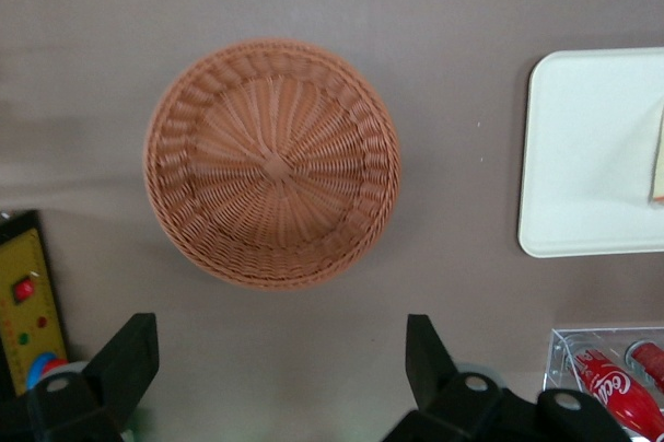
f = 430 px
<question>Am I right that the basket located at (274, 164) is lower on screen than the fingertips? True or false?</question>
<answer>False</answer>
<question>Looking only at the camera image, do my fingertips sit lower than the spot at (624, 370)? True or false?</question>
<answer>False</answer>
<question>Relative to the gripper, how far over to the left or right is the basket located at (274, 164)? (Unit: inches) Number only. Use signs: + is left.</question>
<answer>1.5</answer>
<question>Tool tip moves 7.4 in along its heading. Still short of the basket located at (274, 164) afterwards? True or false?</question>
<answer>True</answer>
